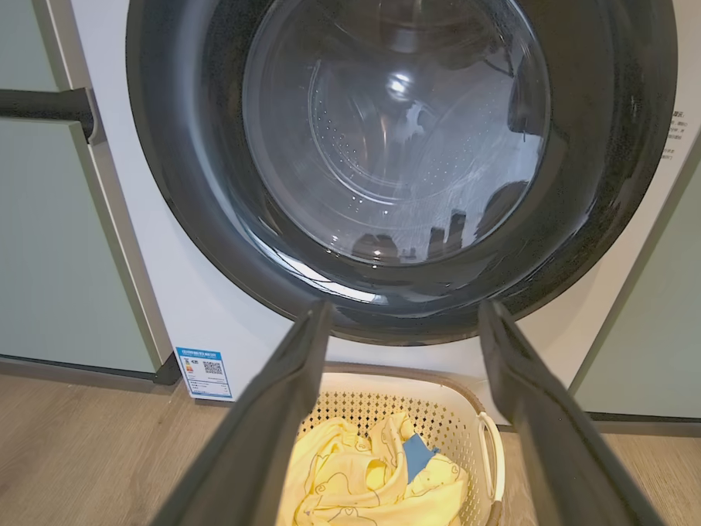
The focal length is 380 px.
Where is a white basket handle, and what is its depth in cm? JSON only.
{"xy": [495, 481], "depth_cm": 41.2}
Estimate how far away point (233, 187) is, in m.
0.390
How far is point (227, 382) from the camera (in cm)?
57.8
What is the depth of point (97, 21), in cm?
31.9
